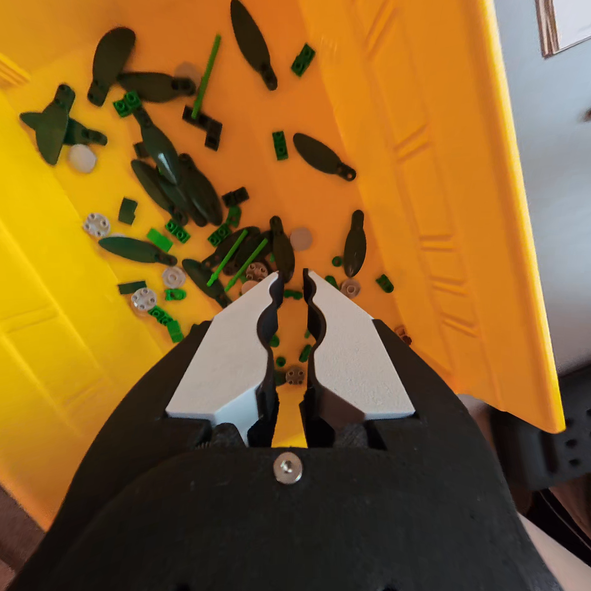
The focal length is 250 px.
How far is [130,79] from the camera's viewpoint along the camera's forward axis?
0.147 meters

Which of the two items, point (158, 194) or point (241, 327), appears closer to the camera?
point (241, 327)

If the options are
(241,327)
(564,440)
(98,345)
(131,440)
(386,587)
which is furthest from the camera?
(564,440)

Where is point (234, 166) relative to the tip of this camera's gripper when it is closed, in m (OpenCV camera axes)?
(-0.040, -0.071, 0.012)

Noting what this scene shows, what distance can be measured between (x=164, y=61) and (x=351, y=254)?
165mm

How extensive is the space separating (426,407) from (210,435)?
0.185 ft

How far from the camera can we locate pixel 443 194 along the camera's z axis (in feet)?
0.351

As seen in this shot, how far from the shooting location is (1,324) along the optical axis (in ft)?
0.356

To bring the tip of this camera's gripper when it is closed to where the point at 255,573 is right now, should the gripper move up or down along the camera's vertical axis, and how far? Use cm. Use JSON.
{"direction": "down", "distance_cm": 5.7}

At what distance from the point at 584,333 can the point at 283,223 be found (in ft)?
0.894

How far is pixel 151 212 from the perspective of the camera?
168 millimetres

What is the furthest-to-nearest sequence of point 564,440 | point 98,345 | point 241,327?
point 564,440
point 98,345
point 241,327

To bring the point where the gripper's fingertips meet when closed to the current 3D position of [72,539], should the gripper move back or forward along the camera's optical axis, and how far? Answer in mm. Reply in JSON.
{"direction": "back", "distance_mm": 108}

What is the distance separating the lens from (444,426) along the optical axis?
61 millimetres

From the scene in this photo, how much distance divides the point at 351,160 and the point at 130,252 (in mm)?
161

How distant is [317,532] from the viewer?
4.2cm

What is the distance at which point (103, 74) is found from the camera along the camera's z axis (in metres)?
0.144

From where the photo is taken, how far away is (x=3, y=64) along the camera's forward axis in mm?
135

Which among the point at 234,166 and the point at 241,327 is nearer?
the point at 241,327

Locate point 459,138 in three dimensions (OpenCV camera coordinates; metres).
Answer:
(0.059, -0.057, 0.090)

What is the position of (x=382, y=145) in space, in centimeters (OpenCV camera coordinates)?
(4.6, -7.9, 13.0)

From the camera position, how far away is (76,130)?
0.152m

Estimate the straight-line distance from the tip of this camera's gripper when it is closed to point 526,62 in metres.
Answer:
0.206

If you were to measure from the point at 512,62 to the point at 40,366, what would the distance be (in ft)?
1.062

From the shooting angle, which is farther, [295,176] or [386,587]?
[295,176]

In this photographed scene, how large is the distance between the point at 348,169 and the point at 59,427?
0.689 feet

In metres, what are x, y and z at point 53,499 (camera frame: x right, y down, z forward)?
(-0.102, 0.086, 0.104)
